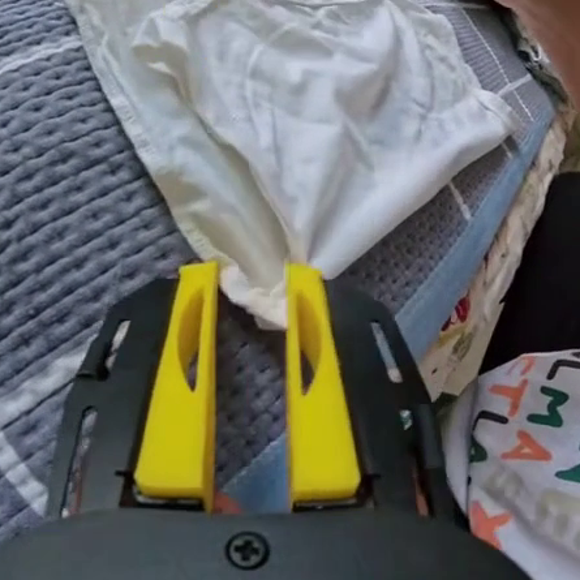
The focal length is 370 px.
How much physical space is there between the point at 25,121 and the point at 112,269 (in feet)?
0.27

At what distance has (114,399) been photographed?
74 millimetres

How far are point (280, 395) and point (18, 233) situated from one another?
13.8 centimetres

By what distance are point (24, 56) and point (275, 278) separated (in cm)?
17.7

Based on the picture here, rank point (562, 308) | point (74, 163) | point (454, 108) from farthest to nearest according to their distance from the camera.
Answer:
point (562, 308)
point (454, 108)
point (74, 163)

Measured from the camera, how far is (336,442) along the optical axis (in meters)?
0.07

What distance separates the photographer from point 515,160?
0.38 m

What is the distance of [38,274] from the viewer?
127 millimetres

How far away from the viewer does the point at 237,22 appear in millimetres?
197

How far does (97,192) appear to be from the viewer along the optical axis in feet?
0.47

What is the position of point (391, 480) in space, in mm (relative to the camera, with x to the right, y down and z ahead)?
(20, 37, 66)

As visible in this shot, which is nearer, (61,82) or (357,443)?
(357,443)

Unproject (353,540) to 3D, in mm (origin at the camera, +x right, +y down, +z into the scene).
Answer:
(11, 39, 50)

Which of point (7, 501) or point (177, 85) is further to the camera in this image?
point (177, 85)

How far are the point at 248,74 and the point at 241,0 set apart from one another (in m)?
0.07

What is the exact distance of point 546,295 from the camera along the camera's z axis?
0.42 metres

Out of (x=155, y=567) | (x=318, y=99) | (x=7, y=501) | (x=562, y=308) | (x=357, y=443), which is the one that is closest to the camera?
(x=155, y=567)

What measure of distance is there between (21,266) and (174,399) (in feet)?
0.33

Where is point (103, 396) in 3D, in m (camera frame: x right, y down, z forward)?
(-0.041, 0.025, 0.074)

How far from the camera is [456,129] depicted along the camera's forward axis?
0.30 meters

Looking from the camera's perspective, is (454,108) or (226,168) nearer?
(226,168)

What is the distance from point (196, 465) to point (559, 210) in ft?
1.84

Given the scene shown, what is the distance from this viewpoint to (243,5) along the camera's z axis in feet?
0.66
